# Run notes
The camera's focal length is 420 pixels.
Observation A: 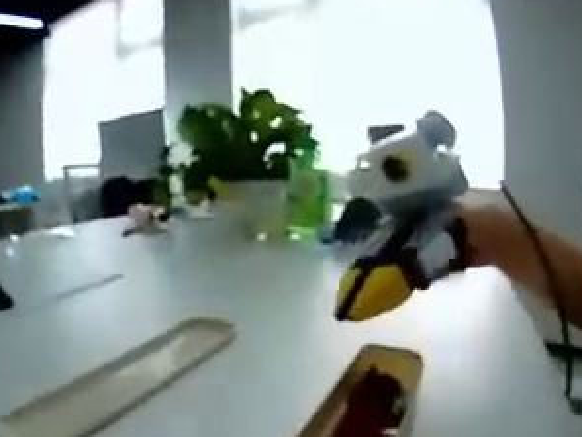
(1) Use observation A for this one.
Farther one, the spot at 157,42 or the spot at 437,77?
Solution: The spot at 157,42.
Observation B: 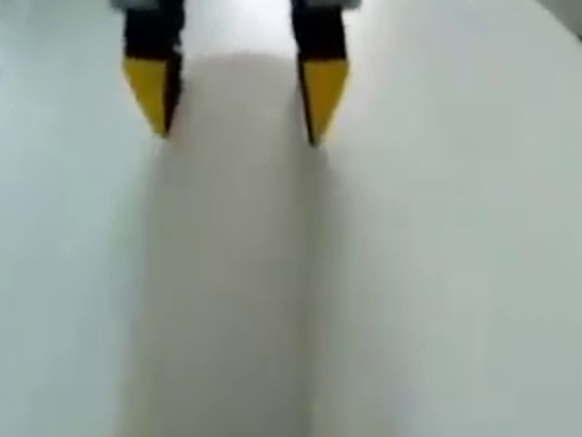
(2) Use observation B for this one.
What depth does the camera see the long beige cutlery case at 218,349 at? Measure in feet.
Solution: Around 0.4 feet.
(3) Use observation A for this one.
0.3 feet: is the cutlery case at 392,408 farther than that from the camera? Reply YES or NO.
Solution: YES.
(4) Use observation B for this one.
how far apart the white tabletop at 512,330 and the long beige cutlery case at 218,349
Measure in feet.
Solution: Around 0.4 feet.
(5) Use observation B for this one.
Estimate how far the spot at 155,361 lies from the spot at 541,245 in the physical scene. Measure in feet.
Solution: Around 0.6 feet.
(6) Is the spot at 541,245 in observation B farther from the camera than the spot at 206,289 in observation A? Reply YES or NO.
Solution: NO.
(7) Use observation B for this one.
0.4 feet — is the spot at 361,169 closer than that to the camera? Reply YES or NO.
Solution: NO.
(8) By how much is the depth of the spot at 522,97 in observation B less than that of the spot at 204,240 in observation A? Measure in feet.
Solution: 2.2 feet.
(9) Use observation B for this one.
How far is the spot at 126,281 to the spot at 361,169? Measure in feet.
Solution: Around 0.4 feet.
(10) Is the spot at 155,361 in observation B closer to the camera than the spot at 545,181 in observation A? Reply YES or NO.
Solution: YES.
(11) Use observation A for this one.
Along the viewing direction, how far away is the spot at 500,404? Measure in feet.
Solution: Around 0.8 feet.
